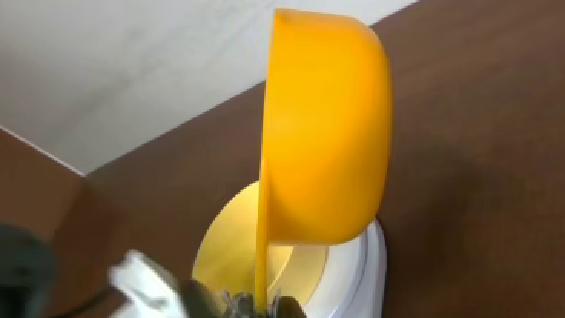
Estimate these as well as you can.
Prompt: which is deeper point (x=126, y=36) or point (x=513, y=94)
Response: Point (x=126, y=36).

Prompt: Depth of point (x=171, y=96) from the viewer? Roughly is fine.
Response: Roughly 0.82 m.

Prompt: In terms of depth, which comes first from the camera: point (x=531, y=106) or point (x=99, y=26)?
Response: Point (x=531, y=106).

